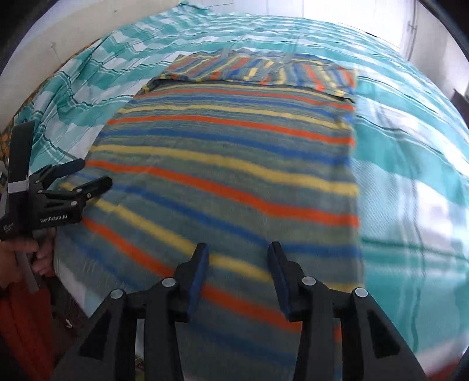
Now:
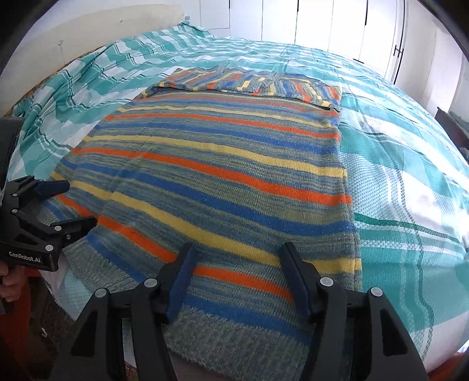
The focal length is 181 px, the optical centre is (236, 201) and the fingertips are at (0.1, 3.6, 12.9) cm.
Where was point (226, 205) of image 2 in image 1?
[232, 227]
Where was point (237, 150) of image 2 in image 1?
[245, 162]
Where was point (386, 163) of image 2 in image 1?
[401, 170]
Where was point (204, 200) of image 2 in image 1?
[210, 221]
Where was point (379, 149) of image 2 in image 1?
[396, 150]
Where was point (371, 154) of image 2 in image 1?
[386, 158]
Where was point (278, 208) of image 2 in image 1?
[287, 231]
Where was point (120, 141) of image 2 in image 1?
[125, 153]
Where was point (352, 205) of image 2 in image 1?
[361, 226]
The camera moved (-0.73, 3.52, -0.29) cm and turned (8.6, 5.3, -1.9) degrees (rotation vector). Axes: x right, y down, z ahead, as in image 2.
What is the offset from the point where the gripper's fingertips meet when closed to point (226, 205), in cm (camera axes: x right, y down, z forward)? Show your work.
In image 1: (232, 227)
Lens distortion: small
With the camera's turn undone = (232, 227) rotated by (-8.6, -5.3, 1.9) degrees = (213, 255)
Shift in y = 255 - 205 = 50 px
Pixels from centre = 255 - 201 = 54 px
Depth = (focal length · move down - pixels from centre · move ahead) / shift = (181 · 3.52 - 54 · (-0.29)) / 50 = (637.12 - (-15.66)) / 50 = 652.78 / 50 = 13.1 cm
Right of the camera = (x - centre x) · depth / focal length = (226 - 236) · 13.1 / 181 = -0.7 cm
Down from the camera = (y - centre y) · depth / focal length = (205 - 201) · 13.1 / 181 = 0.3 cm
Offset = (right, down, depth) - fingertips = (-0.7, 0.3, 13.1) - (0.1, 3.6, 12.9) = (-0.8, -3.3, 0.2) cm
Between the fingers? no
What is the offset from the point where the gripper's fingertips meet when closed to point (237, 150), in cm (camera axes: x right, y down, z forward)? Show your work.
In image 1: (245, 162)
Lens distortion: small
With the camera's turn undone = (245, 162) rotated by (-8.6, -5.3, 1.9) degrees = (229, 190)
Shift in y = 190 - 150 = 40 px
Pixels from centre = 190 - 201 = -11 px
Depth = (focal length · move down - pixels from centre · move ahead) / shift = (181 · 3.52 - (-11) · (-0.29)) / 40 = (637.12 - 3.19) / 40 = 633.93 / 40 = 15.8 cm
Right of the camera = (x - centre x) · depth / focal length = (237 - 236) · 15.8 / 181 = 0.1 cm
Down from the camera = (y - centre y) · depth / focal length = (150 - 201) · 15.8 / 181 = -4.5 cm
Offset = (right, down, depth) - fingertips = (0.1, -4.5, 15.8) - (0.1, 3.6, 12.9) = (0.0, -8.1, 2.9) cm
Between the fingers? no
